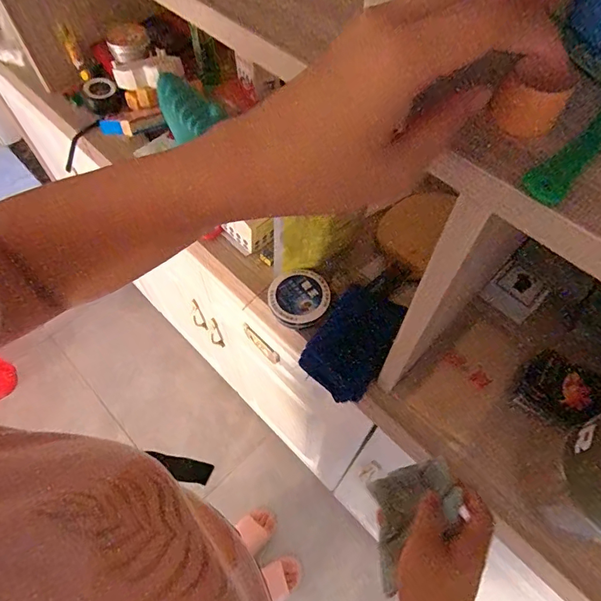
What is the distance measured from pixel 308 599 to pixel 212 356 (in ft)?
2.305

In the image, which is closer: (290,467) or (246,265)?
(246,265)

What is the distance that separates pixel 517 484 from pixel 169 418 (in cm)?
126.8

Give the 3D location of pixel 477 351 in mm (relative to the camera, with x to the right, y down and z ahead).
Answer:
(207, 60, 500)

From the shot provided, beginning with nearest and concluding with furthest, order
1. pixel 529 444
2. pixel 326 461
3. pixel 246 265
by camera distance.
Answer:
1. pixel 529 444
2. pixel 246 265
3. pixel 326 461

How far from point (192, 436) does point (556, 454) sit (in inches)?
48.72

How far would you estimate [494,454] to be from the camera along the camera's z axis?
450 millimetres

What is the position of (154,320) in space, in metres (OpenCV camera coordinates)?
(-0.536, 0.072, 1.564)

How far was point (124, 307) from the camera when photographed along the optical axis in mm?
1566

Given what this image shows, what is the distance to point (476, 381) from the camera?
19.15 inches

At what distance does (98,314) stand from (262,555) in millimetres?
981

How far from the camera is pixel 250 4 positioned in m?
0.550

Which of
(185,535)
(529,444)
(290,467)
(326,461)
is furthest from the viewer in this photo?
(290,467)

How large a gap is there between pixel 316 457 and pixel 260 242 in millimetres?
755

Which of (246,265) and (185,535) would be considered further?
(246,265)

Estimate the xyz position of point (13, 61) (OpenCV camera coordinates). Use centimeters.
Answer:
(-54.6, -45.5, 81.2)

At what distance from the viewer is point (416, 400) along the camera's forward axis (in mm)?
475

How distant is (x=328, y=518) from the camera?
4.137 ft

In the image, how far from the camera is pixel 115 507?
0.208m

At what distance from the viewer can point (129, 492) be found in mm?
217

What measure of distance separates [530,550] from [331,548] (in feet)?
2.956

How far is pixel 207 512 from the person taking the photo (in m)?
0.338
